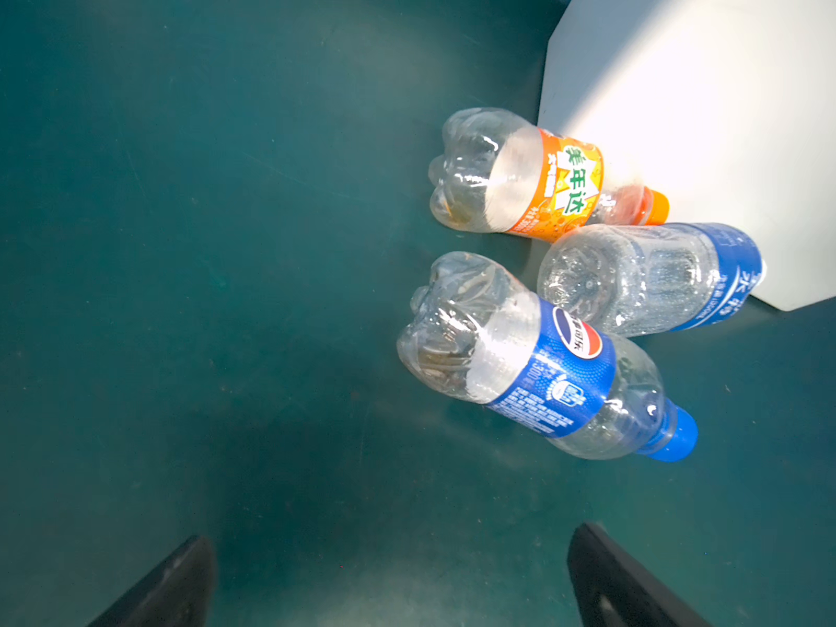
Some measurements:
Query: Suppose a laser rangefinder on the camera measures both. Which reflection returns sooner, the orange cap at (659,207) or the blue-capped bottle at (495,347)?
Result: The blue-capped bottle
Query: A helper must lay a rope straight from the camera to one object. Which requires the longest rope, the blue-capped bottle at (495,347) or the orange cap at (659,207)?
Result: The orange cap
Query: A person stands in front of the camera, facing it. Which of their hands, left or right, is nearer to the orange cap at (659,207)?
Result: Left
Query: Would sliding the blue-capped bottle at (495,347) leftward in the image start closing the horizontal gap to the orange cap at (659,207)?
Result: No
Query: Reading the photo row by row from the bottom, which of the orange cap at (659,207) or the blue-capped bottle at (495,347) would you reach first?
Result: The blue-capped bottle
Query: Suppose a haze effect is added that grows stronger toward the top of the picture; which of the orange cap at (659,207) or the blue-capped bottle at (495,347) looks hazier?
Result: The orange cap
